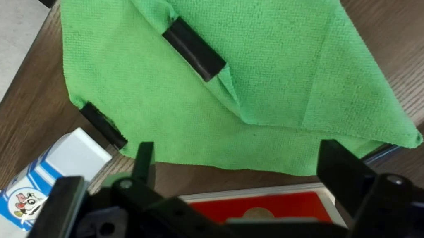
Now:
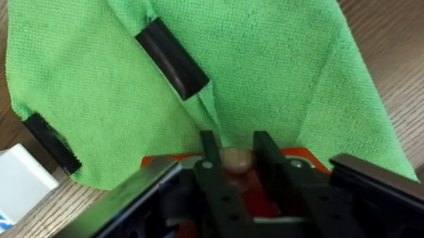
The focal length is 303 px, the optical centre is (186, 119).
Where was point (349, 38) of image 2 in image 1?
[343, 16]
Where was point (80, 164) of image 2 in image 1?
[126, 141]
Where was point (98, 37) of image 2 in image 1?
[132, 37]
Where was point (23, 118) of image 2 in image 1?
[79, 107]
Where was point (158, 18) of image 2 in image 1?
[179, 17]
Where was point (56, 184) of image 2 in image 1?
[109, 157]
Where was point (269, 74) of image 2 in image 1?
[276, 54]
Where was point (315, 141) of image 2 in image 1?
[322, 107]
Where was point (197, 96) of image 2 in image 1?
[217, 77]
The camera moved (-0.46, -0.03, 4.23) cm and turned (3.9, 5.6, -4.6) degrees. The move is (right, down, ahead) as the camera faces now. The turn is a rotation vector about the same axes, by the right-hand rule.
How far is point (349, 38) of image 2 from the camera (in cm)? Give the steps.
Same point in image 1: (343, 16)
Lens distortion: small
Corrected for the turn = (343, 16) rotated by (-3.9, -5.6, 4.6) degrees = (311, 53)
Shift in x = 311 - 349 = -38 px
Pixels from centre = 311 - 186 = 125 px
Depth = (focal length * move right - pixels from centre * move ahead) / shift = (303 * (-0.46) - 125 * 4.23) / (-38) = (-139.38 - 528.75) / (-38) = -668.13 / (-38) = 17.6 cm
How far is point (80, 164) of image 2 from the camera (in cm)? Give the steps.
Same point in image 1: (126, 141)
Lens distortion: small
Corrected for the turn = (126, 141) rotated by (-3.9, -5.6, 4.6) degrees = (92, 156)
Shift in x = 92 - 80 = 12 px
Pixels from centre = 92 - 186 = -94 px
Depth = (focal length * move right - pixels from centre * move ahead) / shift = (303 * (-0.46) - (-94) * 4.23) / 12 = (-139.38 - (-397.62)) / 12 = 258.24 / 12 = 21.5 cm
